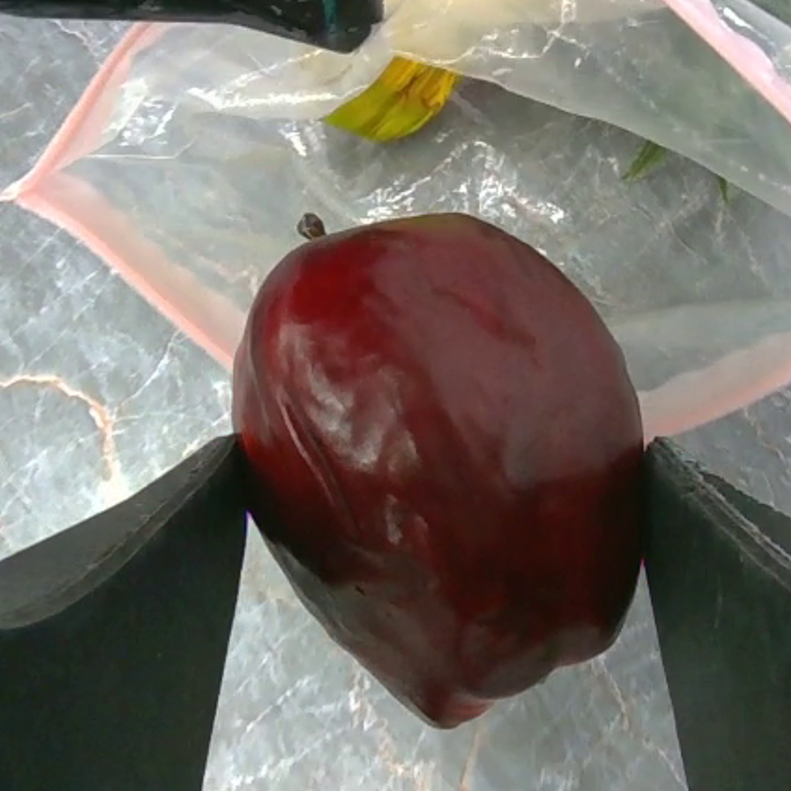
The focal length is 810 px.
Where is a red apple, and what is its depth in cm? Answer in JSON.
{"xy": [437, 420], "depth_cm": 11.7}
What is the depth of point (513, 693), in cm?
13.0
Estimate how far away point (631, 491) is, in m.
0.13
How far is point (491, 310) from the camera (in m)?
0.13
